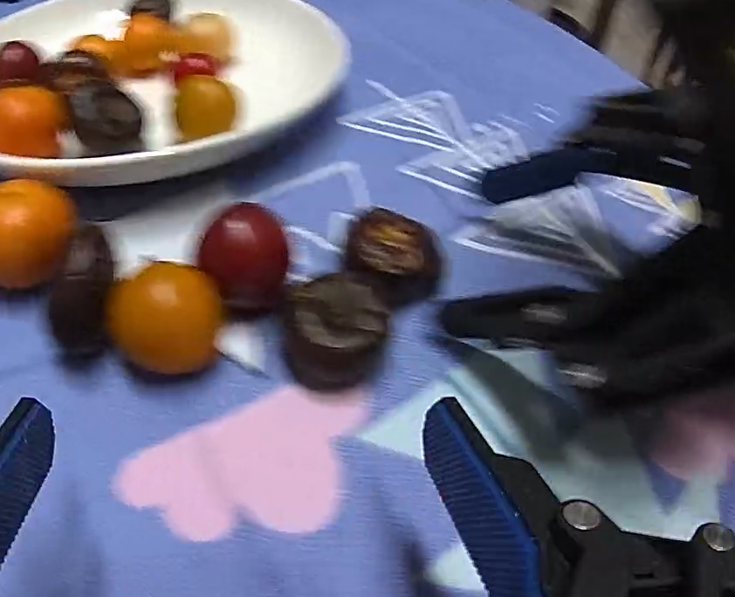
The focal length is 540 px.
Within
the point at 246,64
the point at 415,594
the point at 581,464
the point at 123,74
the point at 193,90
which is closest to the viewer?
the point at 415,594

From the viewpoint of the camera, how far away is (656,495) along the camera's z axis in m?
0.166

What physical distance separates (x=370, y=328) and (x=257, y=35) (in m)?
0.261

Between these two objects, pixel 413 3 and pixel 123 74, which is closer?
pixel 123 74

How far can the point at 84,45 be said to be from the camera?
25.5 centimetres

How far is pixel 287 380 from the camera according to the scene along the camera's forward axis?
183 mm

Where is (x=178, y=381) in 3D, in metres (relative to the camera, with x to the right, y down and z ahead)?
(-0.064, 0.029, 0.174)

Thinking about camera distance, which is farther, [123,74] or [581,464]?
[123,74]

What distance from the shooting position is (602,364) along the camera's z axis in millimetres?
139

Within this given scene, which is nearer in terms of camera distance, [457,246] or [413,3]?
[457,246]

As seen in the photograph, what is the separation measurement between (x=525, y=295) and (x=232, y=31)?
24.5 centimetres

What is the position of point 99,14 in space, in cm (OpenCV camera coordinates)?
(-19.5, -21.9, 32.9)

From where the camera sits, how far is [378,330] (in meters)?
0.176

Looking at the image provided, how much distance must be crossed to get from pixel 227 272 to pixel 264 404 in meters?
0.047

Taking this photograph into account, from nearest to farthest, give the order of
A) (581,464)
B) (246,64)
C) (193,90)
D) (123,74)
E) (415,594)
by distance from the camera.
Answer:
1. (415,594)
2. (581,464)
3. (193,90)
4. (123,74)
5. (246,64)

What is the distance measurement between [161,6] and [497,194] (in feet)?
0.899

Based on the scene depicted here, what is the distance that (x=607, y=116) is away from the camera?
0.658ft

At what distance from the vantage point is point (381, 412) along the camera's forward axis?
0.180 meters

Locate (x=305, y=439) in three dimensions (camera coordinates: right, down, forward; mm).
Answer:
(-19, 45, 169)

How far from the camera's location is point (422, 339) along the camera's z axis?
20.2cm

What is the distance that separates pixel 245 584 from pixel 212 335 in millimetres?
80

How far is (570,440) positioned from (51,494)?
0.575 ft

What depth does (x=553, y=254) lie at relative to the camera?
243mm
